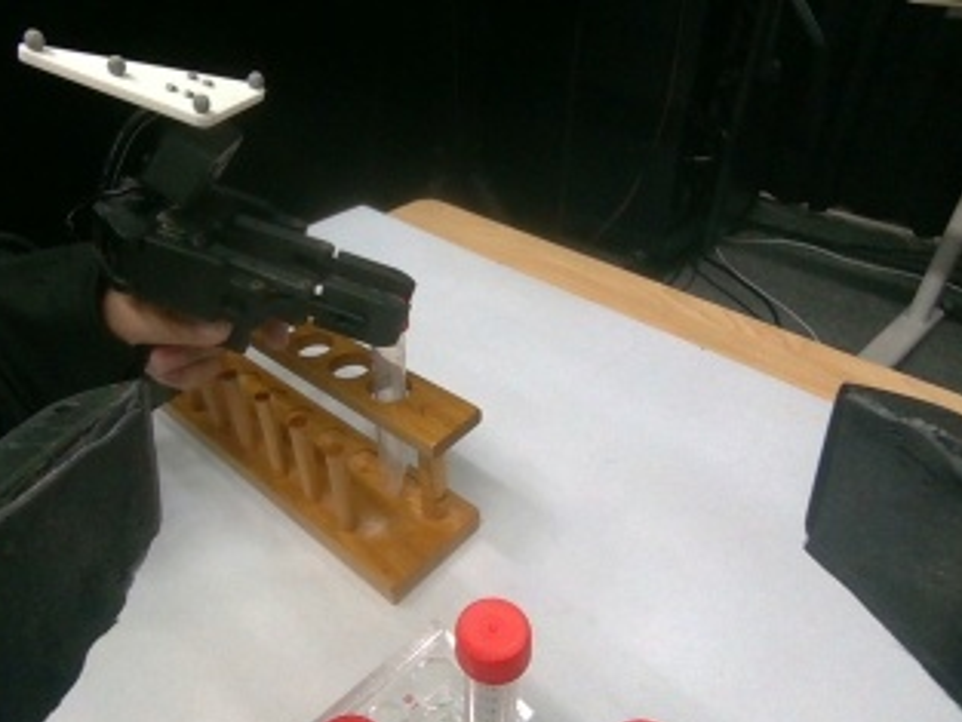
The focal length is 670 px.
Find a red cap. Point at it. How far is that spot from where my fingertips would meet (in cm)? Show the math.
Where the fingertips would meet: at (466, 407), depth: about 11.2 cm
Red cap: at (493, 634), depth: about 18.1 cm
Ahead = object depth - fingertip depth = 18.1 - 11.2 = 6.9 cm
Right of the fingertips: about 1.3 cm
Down from the fingertips: about 6.6 cm
Distance = sqrt(ahead^2 + right^2 + down^2) = sqrt(6.9^2 + 1.3^2 + 6.6^2) = 9.6 cm
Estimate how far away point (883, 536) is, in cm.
7.5
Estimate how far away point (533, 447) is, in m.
0.422
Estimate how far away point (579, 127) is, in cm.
161.6
